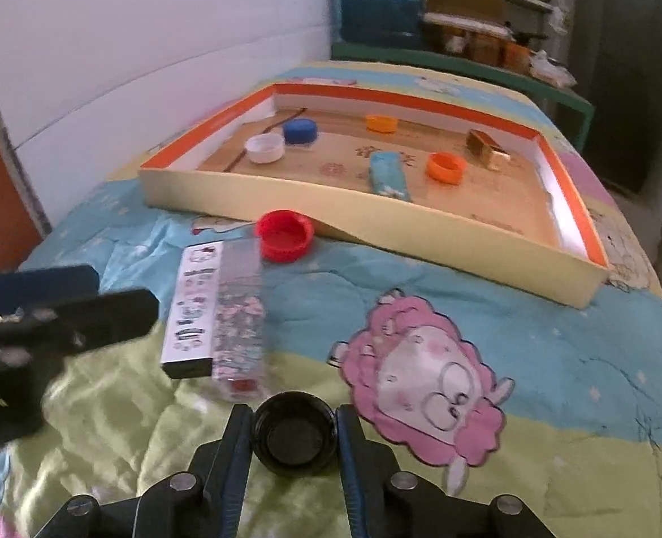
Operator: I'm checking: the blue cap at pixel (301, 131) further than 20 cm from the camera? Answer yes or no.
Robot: yes
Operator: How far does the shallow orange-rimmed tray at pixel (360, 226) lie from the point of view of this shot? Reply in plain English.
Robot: 18.5 cm, roughly.
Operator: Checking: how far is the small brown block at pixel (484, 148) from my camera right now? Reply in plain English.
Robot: 27.6 cm from the camera.
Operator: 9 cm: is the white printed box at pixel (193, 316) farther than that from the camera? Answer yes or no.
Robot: yes
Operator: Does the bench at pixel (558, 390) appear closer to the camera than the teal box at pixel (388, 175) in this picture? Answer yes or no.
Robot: yes
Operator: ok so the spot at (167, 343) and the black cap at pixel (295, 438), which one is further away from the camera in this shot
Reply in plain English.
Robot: My answer is the spot at (167, 343).
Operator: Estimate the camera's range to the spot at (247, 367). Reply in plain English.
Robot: About 12.0 cm from the camera.
